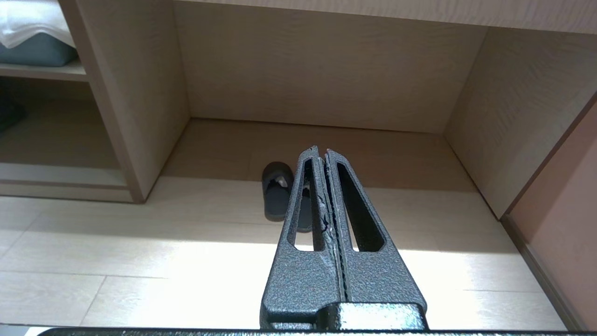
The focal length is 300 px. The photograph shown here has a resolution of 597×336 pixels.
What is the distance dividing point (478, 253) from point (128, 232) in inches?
41.05

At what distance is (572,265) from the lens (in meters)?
0.746

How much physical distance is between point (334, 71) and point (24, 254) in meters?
1.140

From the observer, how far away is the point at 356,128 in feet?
4.469

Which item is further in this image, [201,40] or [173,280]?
[201,40]

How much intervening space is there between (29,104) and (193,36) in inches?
28.20

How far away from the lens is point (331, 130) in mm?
1328

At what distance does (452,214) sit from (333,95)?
2.122 ft

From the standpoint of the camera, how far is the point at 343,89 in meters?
1.248

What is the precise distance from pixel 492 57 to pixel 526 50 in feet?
0.506

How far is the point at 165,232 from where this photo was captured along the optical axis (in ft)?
2.901

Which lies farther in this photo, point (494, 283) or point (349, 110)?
point (349, 110)

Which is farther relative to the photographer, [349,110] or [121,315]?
[349,110]

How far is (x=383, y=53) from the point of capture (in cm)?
114.8

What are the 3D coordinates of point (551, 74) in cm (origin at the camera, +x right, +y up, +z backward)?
(69.0, 25.6, -81.1)

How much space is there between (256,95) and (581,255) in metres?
1.148

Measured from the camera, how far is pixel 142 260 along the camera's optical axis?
31.87 inches

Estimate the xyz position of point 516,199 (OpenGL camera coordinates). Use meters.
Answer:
(0.673, -0.097, -0.924)

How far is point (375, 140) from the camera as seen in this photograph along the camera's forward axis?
4.275 ft

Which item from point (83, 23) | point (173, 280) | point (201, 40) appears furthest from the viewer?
point (201, 40)

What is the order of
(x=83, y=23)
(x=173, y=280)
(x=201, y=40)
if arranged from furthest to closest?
1. (x=201, y=40)
2. (x=173, y=280)
3. (x=83, y=23)

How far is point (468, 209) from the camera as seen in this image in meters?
1.033

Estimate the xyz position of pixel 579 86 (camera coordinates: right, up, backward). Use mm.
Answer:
(690, 203, -732)
